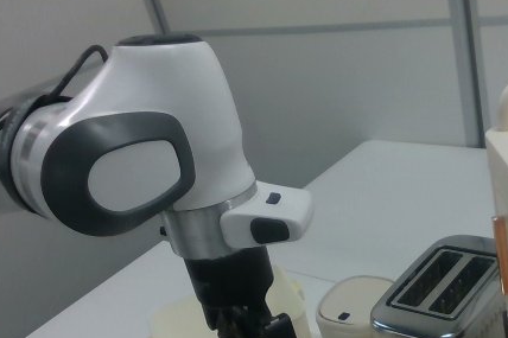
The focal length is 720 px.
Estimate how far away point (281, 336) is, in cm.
64.2
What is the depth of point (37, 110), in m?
0.568
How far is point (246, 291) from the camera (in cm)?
64.5
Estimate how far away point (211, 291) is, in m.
0.641
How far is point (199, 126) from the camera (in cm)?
56.6
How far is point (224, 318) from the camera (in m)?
0.692
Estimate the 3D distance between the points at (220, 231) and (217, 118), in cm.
9.5
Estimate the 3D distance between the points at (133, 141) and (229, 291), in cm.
17.0
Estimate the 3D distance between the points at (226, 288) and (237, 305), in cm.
2.0
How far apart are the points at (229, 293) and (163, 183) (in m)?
0.134
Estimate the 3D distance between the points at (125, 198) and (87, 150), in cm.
4.3
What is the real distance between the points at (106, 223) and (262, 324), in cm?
17.7
